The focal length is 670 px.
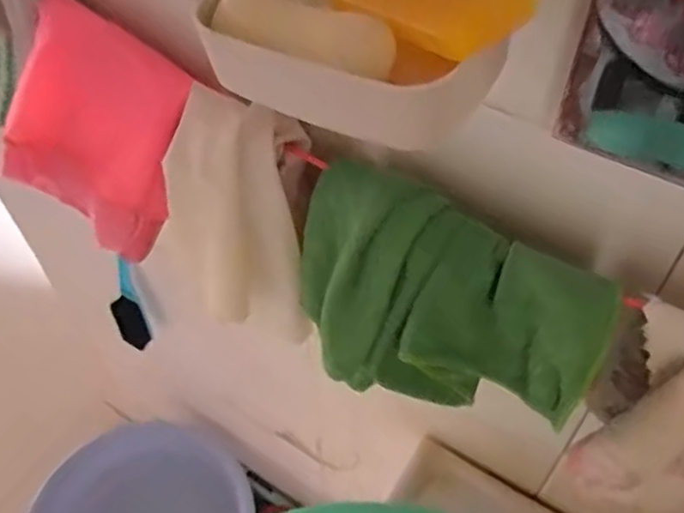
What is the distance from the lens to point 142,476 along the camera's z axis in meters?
1.05

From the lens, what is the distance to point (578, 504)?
0.58 m

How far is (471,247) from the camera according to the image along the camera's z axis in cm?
34.0

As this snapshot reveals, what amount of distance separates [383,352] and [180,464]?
2.497 feet

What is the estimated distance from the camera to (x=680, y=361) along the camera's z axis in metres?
0.31

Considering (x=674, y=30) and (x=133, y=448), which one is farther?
(x=133, y=448)

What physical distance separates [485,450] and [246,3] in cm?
67.0

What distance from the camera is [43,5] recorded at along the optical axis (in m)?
0.43

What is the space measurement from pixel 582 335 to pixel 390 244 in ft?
0.35

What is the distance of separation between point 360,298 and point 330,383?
48.5 centimetres

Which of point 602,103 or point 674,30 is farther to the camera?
point 602,103

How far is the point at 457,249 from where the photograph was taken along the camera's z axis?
0.34 metres

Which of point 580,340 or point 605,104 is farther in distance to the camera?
point 605,104

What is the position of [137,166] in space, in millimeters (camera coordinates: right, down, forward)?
(-134, -59, 443)

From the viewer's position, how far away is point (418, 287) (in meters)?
0.36

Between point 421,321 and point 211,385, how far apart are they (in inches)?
27.48

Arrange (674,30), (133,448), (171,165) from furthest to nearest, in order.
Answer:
(133,448) > (674,30) > (171,165)

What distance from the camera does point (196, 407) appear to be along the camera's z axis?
3.362 feet

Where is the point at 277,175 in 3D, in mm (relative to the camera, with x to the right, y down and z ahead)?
(-38, -48, 396)

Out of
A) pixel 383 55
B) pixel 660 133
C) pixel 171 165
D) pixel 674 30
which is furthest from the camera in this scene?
pixel 660 133

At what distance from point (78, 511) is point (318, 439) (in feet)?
1.55

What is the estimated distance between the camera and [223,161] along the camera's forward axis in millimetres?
387

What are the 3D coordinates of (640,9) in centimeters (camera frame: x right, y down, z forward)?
(32.5, -26.9, 72.8)
